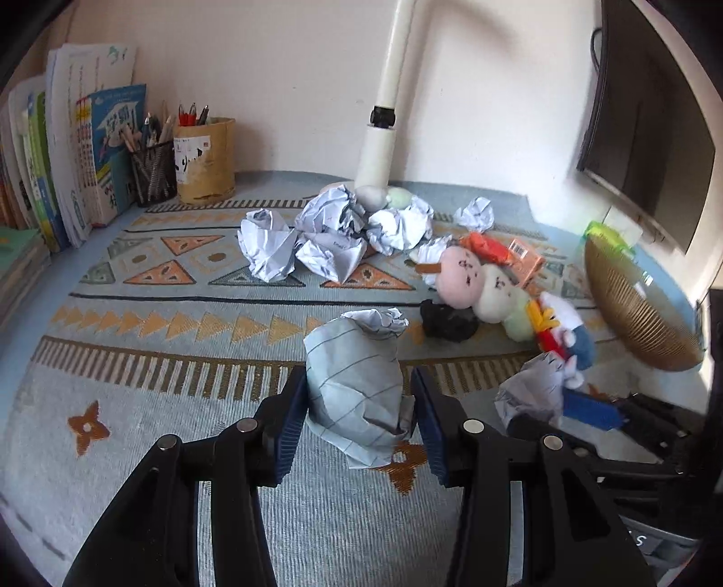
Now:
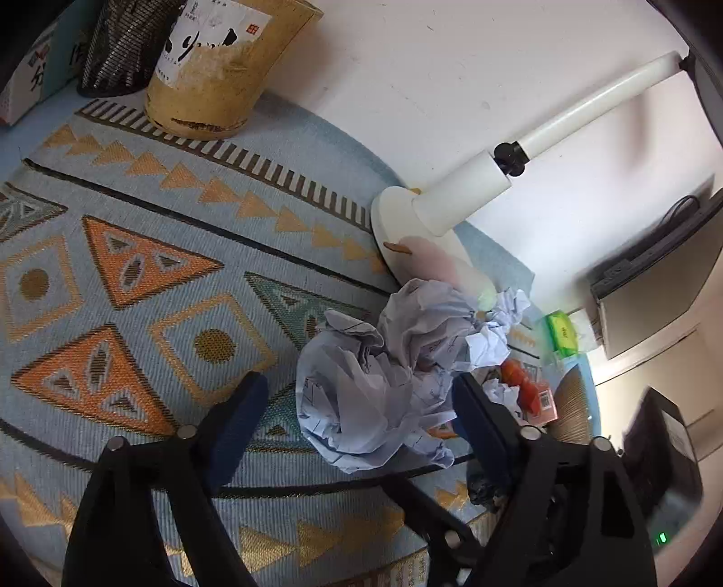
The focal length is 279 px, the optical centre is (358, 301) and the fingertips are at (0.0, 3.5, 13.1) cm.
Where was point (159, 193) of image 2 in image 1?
[194, 224]
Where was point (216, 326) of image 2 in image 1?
[219, 252]
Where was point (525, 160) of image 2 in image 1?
[390, 111]
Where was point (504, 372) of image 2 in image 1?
[473, 248]
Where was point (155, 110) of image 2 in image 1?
[184, 198]
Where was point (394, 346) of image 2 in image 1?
[300, 226]
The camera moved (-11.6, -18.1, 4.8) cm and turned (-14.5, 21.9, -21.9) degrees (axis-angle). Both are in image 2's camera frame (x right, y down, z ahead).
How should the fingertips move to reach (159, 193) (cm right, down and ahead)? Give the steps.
In image 1: (194, 224)
Lens distortion: too large to triangulate
Depth: about 11.8 cm
Right of the camera: about -11.2 cm
Down from the camera: about -6.1 cm
From the fingertips = (right, down, depth) - fingertips = (-11.2, -6.1, 11.8) - (0.0, 3.5, 13.1) = (-11.2, -9.6, -1.3) cm
If I closed now, would that point be between the fingertips? no
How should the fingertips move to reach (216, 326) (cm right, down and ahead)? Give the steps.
In image 1: (219, 252)
Lens distortion: too large to triangulate
Depth: about 11.7 cm
Right of the camera: about -6.6 cm
Down from the camera: about 1.1 cm
From the fingertips = (right, down, depth) - fingertips = (-6.6, 1.1, 11.7) - (0.0, 3.5, 13.1) = (-6.6, -2.4, -1.4) cm
If I closed now, would that point be between the fingertips? no
